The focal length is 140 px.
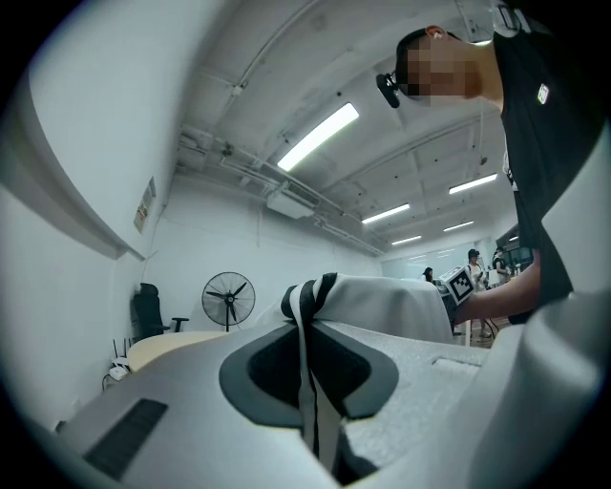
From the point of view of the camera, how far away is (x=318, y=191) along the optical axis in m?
3.43

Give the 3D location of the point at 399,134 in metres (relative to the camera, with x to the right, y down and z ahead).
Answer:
(1.626, -1.956, 1.869)

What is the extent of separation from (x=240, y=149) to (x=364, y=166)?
7.812 feet

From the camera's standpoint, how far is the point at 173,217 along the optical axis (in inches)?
69.57

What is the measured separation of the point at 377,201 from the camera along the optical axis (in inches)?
163.07

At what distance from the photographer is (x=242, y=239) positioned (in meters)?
2.57

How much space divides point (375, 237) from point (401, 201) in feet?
6.95

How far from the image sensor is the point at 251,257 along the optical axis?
2629 millimetres

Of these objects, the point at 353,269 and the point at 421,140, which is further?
the point at 353,269

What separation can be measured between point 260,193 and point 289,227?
3.469ft

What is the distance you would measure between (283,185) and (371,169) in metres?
1.84

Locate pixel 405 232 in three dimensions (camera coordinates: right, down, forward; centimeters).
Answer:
(450.7, -63.3, 579.0)

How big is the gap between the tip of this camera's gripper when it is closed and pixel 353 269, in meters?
5.49

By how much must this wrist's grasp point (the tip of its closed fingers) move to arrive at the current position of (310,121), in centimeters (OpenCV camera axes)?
(6.4, -189.5, 162.9)

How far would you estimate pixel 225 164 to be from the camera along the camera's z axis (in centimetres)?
203.8

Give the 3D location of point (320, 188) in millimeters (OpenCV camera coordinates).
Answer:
(350, -1407, 3354)

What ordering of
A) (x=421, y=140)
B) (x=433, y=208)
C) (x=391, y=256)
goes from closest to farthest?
(x=421, y=140) → (x=433, y=208) → (x=391, y=256)

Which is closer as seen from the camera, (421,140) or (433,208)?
(421,140)

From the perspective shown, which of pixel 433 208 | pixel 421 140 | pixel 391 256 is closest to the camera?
pixel 421 140

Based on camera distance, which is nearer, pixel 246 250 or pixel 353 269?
pixel 246 250

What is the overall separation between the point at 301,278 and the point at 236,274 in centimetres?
164.4

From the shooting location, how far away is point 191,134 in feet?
4.53

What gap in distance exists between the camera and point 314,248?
3.94m

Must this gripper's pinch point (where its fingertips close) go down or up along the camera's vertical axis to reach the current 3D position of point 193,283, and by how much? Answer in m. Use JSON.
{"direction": "down", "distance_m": 0.501}

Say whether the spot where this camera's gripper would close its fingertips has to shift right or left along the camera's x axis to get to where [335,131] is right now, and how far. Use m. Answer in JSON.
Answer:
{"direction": "right", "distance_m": 0.334}

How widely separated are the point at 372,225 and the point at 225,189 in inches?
206.17

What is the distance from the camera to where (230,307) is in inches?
73.61
